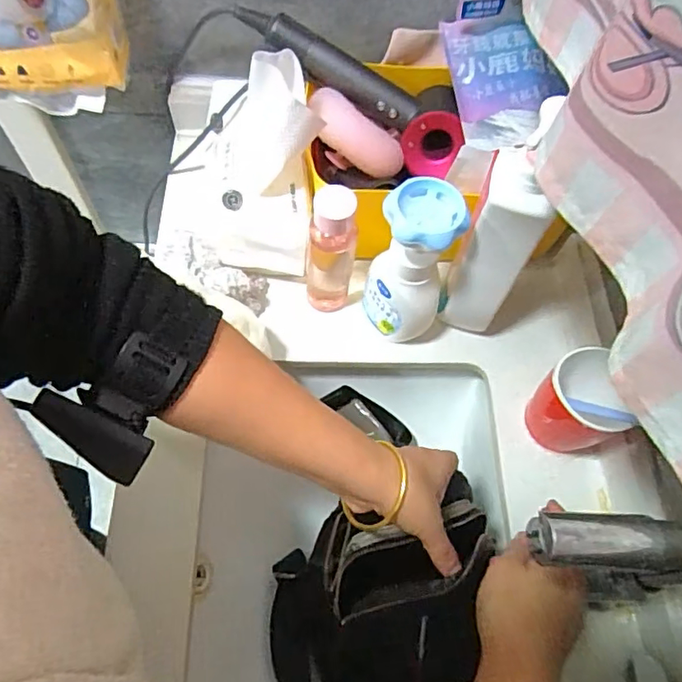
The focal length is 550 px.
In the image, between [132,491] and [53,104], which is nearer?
[132,491]

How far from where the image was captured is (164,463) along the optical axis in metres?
0.514

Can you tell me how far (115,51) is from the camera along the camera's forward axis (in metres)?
0.573

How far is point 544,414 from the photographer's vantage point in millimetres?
543

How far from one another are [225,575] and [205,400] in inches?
14.07

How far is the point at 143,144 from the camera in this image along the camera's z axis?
794 mm

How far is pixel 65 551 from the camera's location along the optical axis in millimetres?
230

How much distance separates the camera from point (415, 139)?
615mm

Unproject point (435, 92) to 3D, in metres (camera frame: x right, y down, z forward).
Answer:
(0.112, -0.295, 0.655)

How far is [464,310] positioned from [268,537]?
1.098 feet

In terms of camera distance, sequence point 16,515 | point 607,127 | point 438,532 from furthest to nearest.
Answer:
point 438,532 → point 607,127 → point 16,515

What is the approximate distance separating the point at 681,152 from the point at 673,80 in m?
0.033

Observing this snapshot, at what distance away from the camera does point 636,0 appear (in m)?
0.252

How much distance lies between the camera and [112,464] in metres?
0.326

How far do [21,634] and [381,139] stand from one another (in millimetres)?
541

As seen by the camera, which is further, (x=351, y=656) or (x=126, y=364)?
(x=351, y=656)

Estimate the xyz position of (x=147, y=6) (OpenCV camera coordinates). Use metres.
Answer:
(-0.216, -0.374, 0.618)

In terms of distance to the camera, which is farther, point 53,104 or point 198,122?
point 198,122

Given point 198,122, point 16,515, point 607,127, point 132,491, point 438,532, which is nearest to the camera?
point 16,515

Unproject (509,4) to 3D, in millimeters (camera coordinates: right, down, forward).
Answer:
(172, -344, 565)

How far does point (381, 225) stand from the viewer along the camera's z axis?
575 mm

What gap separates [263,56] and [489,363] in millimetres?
379

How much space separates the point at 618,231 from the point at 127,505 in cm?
45.1
